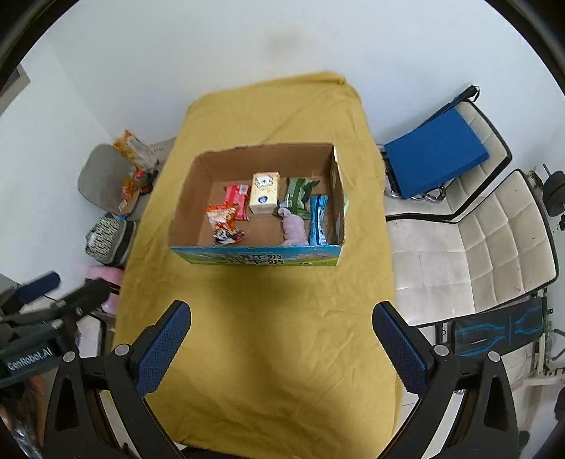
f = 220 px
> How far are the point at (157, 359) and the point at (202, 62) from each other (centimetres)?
About 92.8 cm
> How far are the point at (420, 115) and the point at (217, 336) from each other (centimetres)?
About 108.2 cm
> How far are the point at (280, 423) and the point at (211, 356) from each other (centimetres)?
About 18.2 cm
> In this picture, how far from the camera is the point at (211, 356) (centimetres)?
About 35.3 cm
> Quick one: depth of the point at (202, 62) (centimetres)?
About 62.2 cm
